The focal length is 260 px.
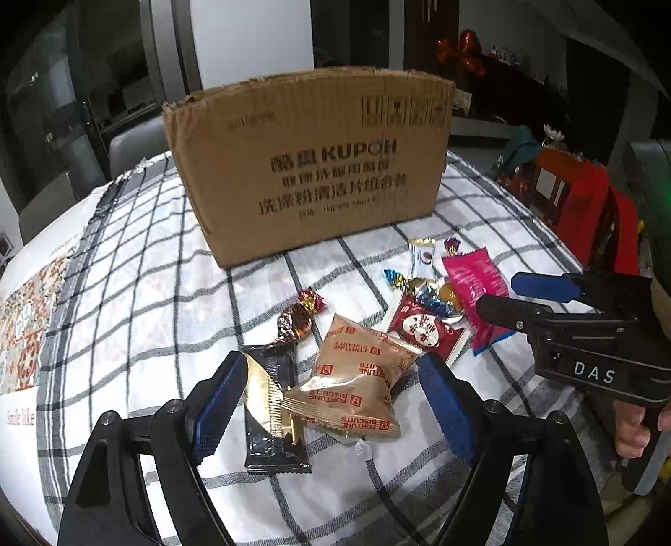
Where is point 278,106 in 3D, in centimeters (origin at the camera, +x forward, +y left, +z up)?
(13.4, 3.5, 11.5)

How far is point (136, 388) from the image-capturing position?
6.08 inches

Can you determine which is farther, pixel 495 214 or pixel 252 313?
pixel 495 214

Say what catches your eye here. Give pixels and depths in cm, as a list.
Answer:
- red-and-white packet (424, 328): 16.5 cm
- brown-wrapped candy (298, 319): 17.5 cm
- black-and-gold bar (273, 412): 14.3 cm
- tan biscuit packet (357, 378): 13.0 cm

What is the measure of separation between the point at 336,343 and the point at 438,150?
7.45 inches

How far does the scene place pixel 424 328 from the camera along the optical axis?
0.541 feet

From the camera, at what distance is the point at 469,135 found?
2023 mm

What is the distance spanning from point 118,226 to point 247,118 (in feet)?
1.14

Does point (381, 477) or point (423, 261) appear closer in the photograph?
point (381, 477)

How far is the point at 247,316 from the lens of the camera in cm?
19.7

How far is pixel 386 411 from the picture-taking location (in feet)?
0.42

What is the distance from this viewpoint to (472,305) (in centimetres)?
16.6

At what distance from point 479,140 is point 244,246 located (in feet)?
10.01

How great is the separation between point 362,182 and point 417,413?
181mm

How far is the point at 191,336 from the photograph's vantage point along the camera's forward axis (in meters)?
0.19

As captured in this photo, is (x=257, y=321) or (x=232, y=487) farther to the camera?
(x=257, y=321)

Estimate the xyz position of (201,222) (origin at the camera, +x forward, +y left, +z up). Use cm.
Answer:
(18.1, 10.4, 5.0)

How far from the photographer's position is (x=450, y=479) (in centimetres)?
11.4
